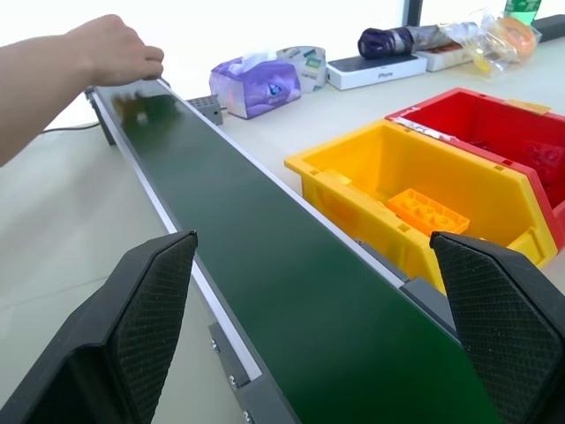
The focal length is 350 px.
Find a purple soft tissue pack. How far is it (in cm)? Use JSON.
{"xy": [252, 86], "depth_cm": 52.1}
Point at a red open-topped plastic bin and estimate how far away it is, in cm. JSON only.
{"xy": [518, 139], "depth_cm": 34.1}
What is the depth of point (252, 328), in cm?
16.1
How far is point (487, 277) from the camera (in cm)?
7.5
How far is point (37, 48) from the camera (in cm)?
32.1
